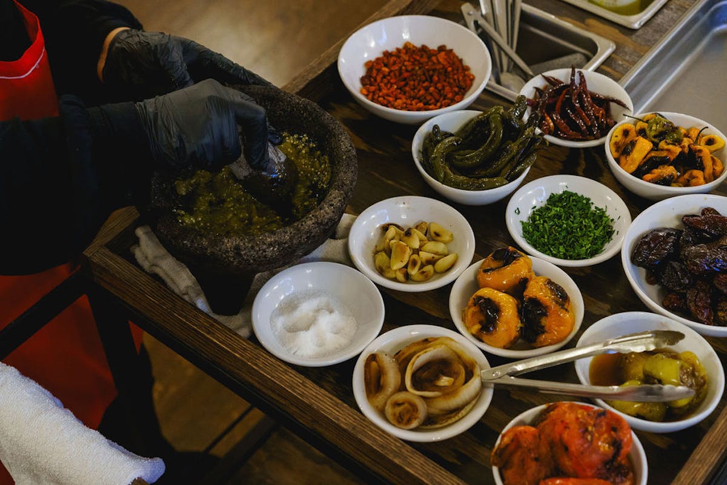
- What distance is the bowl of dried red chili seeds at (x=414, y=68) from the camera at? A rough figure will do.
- 111 centimetres
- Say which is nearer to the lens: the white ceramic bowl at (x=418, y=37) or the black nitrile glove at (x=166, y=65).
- the black nitrile glove
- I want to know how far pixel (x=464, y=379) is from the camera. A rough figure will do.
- 84 centimetres
